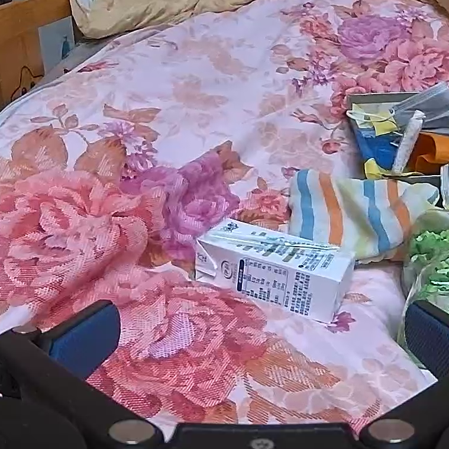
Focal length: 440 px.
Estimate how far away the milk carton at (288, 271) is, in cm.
32.4
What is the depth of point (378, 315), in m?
0.305
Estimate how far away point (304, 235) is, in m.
0.366
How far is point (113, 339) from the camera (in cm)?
13.1
